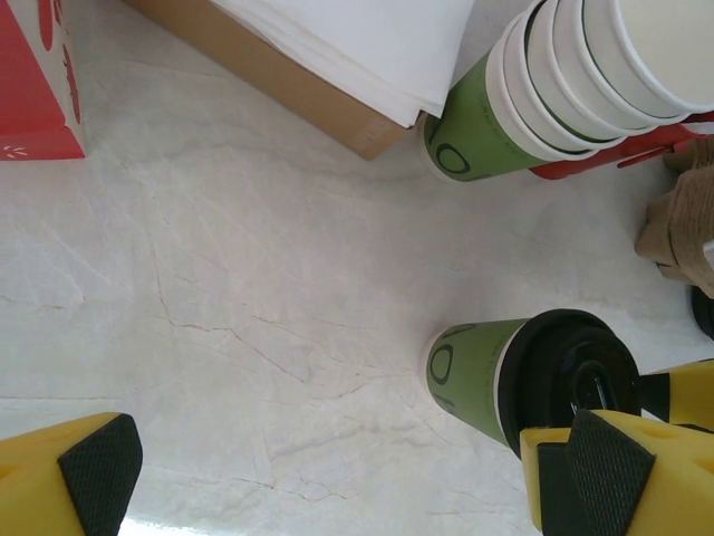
**Question:** Distance to the spot at pixel (x=675, y=261) exceeds distance to the spot at pixel (x=413, y=56) by how much?
**Answer:** 11.0 centimeters.

**Question:** Depth to the spot at pixel (x=348, y=432), please.
**Answer:** 29.6 centimeters.

**Question:** Tell me the distance from the camera to the spot at pixel (x=321, y=310).
**Answer:** 29.6 centimeters.

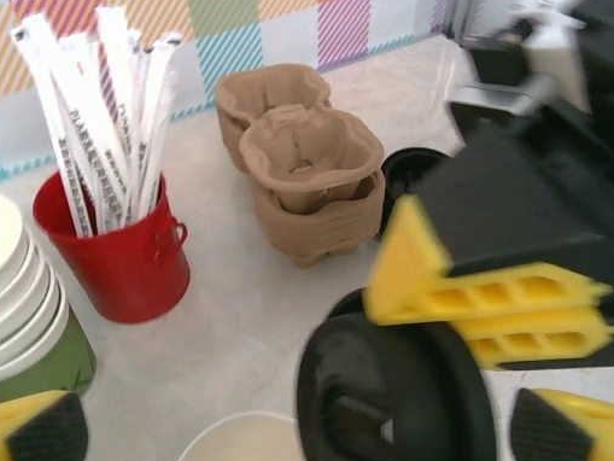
**Question:** Distance to the spot at pixel (x=210, y=127) exceeds distance to the spot at pixel (x=338, y=244) by how much?
**Answer:** 19.4 centimeters.

**Question:** Depth to the spot at pixel (x=409, y=275), please.
**Answer:** 13.5 centimeters.

**Question:** Tell me the distance from the camera to the spot at pixel (x=576, y=191).
**Answer:** 12.1 centimeters.

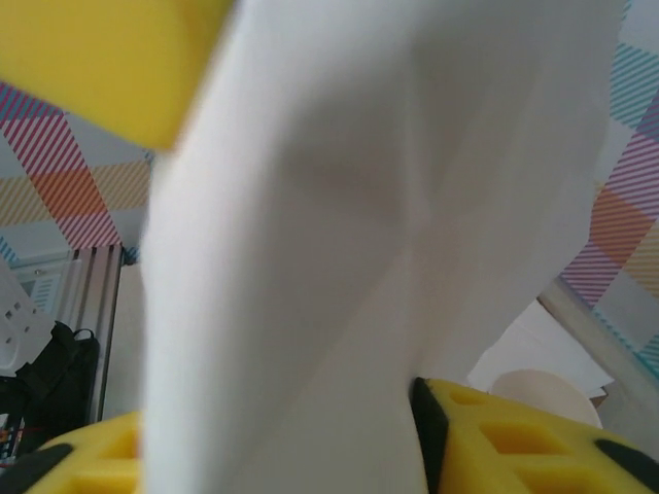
**Question:** Depth to the spot at pixel (x=630, y=38), please.
**Answer:** 51.8 centimeters.

**Question:** Tell me the distance from the camera to the spot at pixel (x=586, y=252).
**Answer:** 64.0 centimeters.

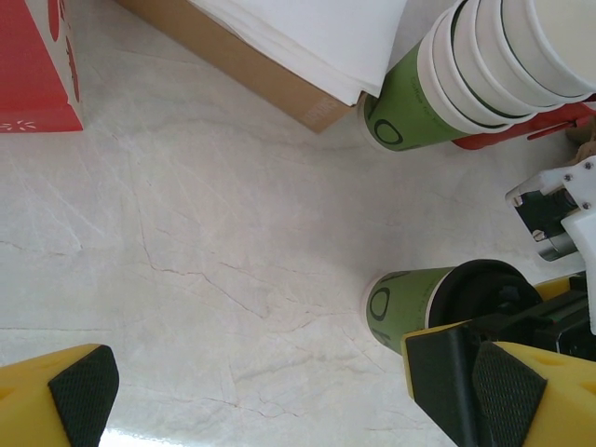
**Question:** Depth to the spot at pixel (x=33, y=268), please.
**Answer:** 23.5 centimeters.

**Question:** Tell me the distance from the camera to the spot at pixel (x=93, y=187).
**Answer:** 25.1 centimeters.

